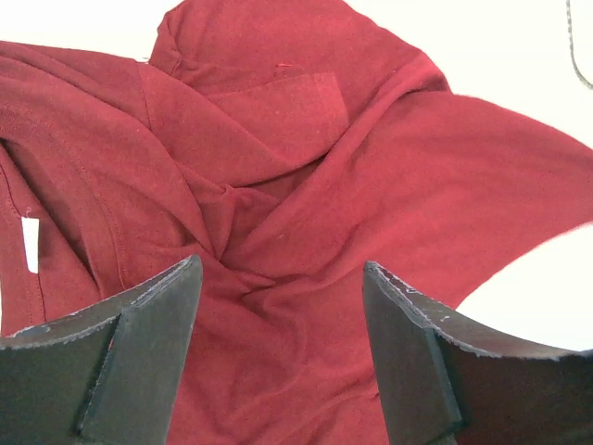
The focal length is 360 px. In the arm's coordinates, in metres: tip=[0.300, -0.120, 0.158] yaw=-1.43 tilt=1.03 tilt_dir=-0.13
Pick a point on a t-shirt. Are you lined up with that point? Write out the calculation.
T-shirt: pixel (306, 185)
Going straight down, the gripper lands at: (214, 262)
Gap right in the image: about 0.077 m
Gap up in the image: about 0.065 m
Image right, in the arm's axes = (cos(yaw), sin(yaw)) = (cos(-1.43), sin(-1.43)) = (0.140, -0.990)
Image up, in the arm's axes = (-sin(yaw), cos(yaw)) = (0.990, 0.140)
Move = gap right * image right + gap up * image up = 0.077 * (0.140, -0.990) + 0.065 * (0.990, 0.140) = (0.075, -0.067) m
Goal = tip + move = (0.300, -0.120) + (0.075, -0.067) = (0.375, -0.187) m
Distance to move = sqrt(0.075^2 + (-0.067)^2) = 0.101 m
Lined up (within 0.02 m)? 0.101 >= 0.02, so no
